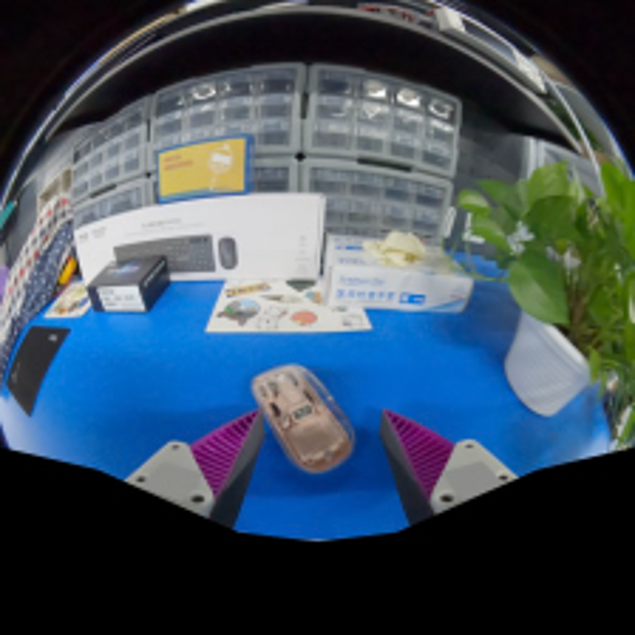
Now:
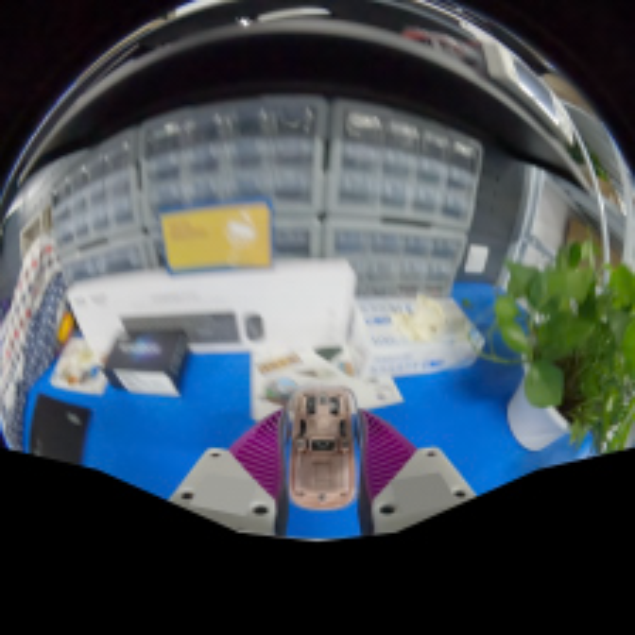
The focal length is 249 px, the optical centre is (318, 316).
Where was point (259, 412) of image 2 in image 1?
[214, 326]
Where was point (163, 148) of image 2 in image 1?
[169, 108]
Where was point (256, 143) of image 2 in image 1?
[244, 99]
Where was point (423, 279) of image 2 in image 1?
[409, 225]
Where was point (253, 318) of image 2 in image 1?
[226, 240]
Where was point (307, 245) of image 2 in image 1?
[286, 181]
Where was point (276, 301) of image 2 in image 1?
[249, 225]
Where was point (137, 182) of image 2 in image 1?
[146, 135]
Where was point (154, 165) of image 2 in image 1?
[161, 121]
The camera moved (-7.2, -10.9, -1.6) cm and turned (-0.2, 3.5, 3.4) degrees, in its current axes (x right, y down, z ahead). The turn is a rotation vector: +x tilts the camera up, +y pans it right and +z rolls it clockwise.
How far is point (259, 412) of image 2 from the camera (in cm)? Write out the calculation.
Same point in image 1: (214, 326)
Lens distortion: too large to triangulate
Depth by eye ~ 30.8 cm
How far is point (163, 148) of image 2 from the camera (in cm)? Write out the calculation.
Same point in image 1: (169, 108)
Lens distortion: too large to triangulate
Depth by eye ~ 24.0 cm
